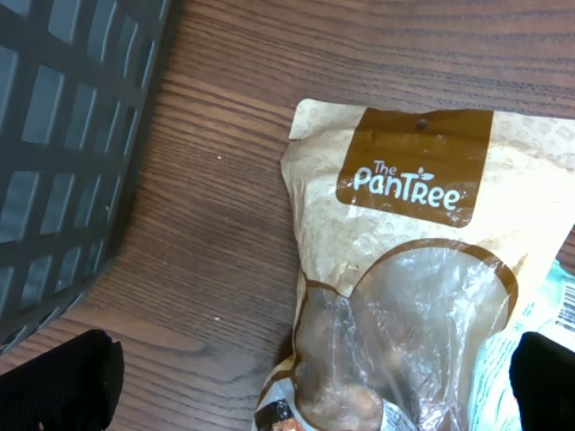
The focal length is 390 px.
Q1. Which side is the teal packet at (563,313) on compared to the tan snack bag at (436,195) in the image, right or left?
A1. Right.

Q2. In the image, going from the tan snack bag at (436,195) to the teal packet at (563,313), is the direction up or down?
A2. Down.

